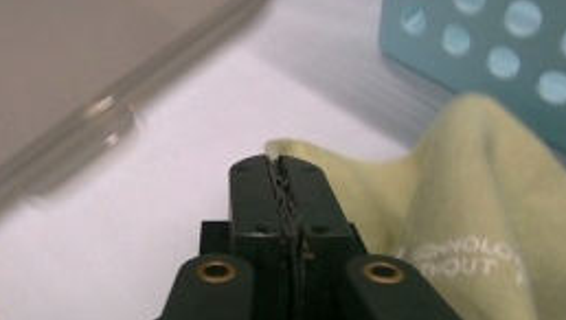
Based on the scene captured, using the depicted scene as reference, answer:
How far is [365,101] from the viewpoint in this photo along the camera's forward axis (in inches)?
6.48

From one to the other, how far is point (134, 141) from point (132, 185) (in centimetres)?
1.8

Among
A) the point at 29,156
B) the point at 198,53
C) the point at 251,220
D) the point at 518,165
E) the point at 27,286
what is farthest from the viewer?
the point at 198,53

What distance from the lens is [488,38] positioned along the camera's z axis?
5.52 inches

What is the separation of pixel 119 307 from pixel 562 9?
13.3 centimetres

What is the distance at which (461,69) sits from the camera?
0.154m

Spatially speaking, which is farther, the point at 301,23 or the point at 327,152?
the point at 301,23

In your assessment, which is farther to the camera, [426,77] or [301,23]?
[301,23]

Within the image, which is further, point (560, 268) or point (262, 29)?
point (262, 29)

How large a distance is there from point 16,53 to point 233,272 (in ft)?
0.541

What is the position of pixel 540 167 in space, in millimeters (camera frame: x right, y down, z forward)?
(53, 2, 104)

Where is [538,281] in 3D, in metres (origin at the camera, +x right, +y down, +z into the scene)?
(0.049, 0.024, 0.097)

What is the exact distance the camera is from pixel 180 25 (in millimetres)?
190

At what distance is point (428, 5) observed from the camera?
0.147m

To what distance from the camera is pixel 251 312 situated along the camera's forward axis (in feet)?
0.204

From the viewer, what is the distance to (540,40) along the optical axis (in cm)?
12.9

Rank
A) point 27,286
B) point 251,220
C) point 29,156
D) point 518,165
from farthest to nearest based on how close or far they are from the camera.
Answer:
point 29,156 → point 27,286 → point 518,165 → point 251,220

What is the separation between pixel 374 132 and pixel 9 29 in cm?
15.9

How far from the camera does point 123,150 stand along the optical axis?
0.511ft

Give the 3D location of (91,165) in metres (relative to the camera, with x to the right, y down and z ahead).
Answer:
(-0.064, 0.002, 0.152)

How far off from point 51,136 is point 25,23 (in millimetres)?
72

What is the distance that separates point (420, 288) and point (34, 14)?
0.202 metres

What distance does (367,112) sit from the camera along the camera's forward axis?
16.2 centimetres
